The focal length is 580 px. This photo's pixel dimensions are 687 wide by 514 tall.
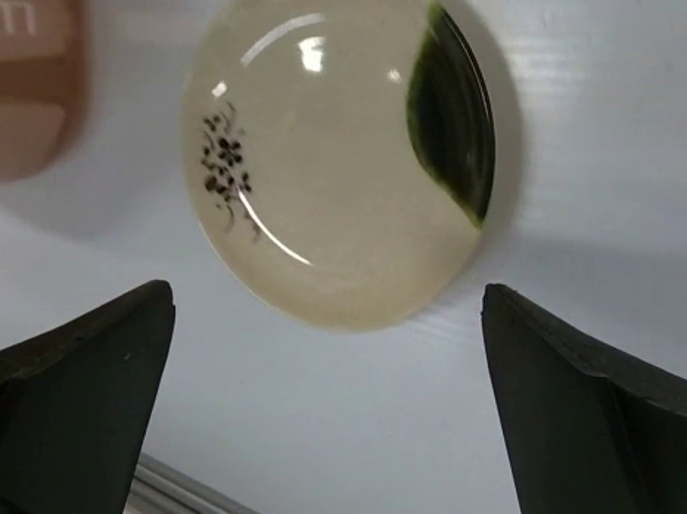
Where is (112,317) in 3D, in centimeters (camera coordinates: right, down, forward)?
(-4.5, 1.2, 11.5)

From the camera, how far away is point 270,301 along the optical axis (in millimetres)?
274

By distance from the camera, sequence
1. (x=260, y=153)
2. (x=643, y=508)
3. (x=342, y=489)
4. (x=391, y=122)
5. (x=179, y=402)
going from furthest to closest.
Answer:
(x=179, y=402) → (x=342, y=489) → (x=260, y=153) → (x=391, y=122) → (x=643, y=508)

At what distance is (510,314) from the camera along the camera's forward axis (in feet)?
0.399

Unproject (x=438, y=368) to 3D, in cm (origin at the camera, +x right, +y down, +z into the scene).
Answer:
(4.0, 4.7, 24.6)

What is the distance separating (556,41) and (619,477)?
0.516 feet

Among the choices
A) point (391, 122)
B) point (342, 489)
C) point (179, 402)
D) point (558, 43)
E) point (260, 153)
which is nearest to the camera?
point (558, 43)

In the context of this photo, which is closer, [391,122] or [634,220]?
[634,220]

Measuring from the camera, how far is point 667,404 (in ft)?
0.238

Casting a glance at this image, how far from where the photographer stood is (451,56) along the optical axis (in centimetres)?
19.9

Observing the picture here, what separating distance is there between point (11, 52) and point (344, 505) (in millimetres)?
274

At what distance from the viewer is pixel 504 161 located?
0.686 feet

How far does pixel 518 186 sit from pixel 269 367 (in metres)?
0.158

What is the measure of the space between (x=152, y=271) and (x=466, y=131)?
0.204 m

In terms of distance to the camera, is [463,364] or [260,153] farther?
[260,153]

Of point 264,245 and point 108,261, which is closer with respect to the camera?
point 264,245

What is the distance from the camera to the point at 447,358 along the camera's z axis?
242 millimetres

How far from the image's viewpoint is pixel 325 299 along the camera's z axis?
0.267 metres

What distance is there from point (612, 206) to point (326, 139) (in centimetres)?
11.6

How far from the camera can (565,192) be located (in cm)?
20.0

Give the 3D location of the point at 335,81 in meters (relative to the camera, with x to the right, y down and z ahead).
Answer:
(-0.003, -0.073, 0.236)

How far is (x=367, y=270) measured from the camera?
25.2 centimetres

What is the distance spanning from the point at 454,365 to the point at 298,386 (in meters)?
0.087
